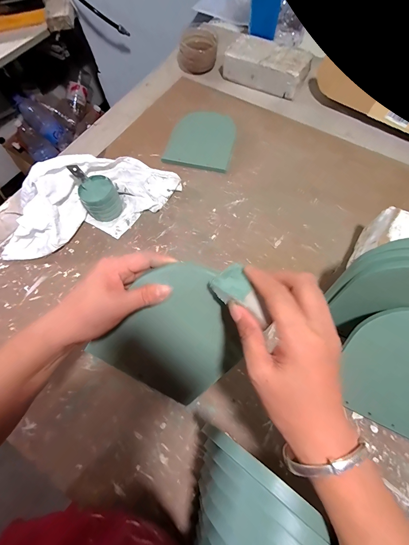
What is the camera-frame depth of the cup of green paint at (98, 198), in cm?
49.9
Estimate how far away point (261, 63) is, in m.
0.622
